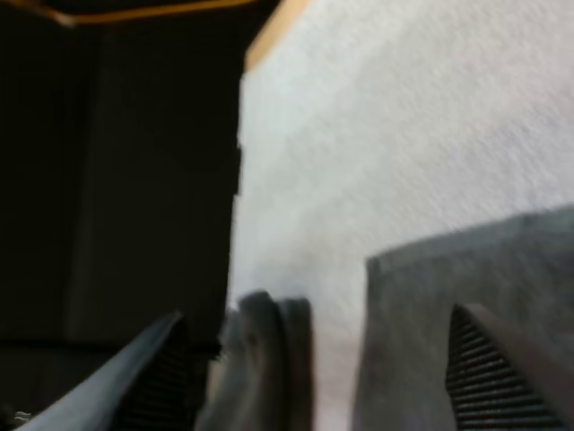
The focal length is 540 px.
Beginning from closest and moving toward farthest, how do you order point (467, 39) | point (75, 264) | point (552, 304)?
1. point (552, 304)
2. point (467, 39)
3. point (75, 264)

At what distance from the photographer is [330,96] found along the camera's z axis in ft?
1.684

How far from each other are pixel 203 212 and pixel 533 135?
2.618ft

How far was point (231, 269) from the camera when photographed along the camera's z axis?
0.711 meters

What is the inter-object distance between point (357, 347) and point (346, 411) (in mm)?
49

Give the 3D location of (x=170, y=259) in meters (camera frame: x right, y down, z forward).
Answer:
(-0.224, 0.064, 1.002)

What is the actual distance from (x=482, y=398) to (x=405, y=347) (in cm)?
26.8

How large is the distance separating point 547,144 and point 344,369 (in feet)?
0.758

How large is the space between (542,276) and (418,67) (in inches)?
7.24

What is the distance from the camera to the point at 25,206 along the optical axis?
3.067 feet

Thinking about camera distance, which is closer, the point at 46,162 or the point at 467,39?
the point at 467,39

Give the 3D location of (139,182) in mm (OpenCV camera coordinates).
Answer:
(-281, -75, 1002)

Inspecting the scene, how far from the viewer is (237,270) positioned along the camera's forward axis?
69.1 cm

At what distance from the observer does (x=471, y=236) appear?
0.319 m

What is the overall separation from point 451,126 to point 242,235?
15.17 inches

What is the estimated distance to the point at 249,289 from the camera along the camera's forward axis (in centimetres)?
64.0

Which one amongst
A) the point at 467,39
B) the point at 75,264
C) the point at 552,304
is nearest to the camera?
the point at 552,304

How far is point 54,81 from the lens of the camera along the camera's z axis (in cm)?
96.6

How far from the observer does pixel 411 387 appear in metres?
0.351

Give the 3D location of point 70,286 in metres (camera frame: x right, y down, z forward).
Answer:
(-0.381, 0.108, 0.942)

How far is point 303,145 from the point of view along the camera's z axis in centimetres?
55.6

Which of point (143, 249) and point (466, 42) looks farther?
point (143, 249)

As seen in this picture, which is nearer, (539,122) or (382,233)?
(539,122)
